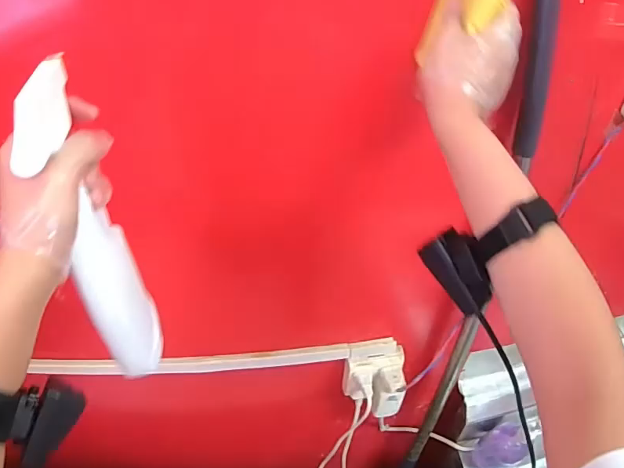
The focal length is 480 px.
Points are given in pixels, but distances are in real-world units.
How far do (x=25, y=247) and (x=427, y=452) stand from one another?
32.72 inches

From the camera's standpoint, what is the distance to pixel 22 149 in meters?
0.227

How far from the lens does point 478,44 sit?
1.138 feet

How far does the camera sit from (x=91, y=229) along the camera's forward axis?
290 millimetres

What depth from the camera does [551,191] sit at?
570 mm

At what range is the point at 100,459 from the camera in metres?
0.874

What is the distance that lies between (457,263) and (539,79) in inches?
9.50

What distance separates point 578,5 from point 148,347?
1.796 ft

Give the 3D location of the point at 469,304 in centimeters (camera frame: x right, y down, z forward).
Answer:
(12.6, 5.7, 36.7)

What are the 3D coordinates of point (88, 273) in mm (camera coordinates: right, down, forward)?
(-149, 29, 298)

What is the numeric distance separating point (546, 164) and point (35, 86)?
1.791ft

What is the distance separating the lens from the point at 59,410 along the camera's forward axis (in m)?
0.267

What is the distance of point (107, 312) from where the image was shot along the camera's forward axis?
323 mm

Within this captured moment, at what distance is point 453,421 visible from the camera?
2.675ft

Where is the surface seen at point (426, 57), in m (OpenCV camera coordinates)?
(0.099, -0.142, 0.373)

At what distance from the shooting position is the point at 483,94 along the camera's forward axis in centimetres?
35.5
